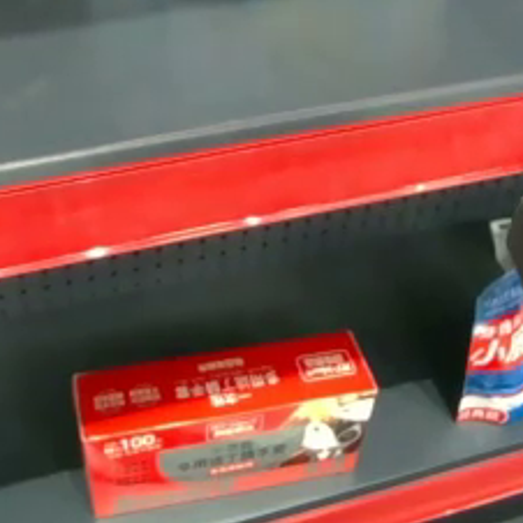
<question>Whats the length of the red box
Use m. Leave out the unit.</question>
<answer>0.238</answer>
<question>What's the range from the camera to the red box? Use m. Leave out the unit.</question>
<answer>0.596</answer>
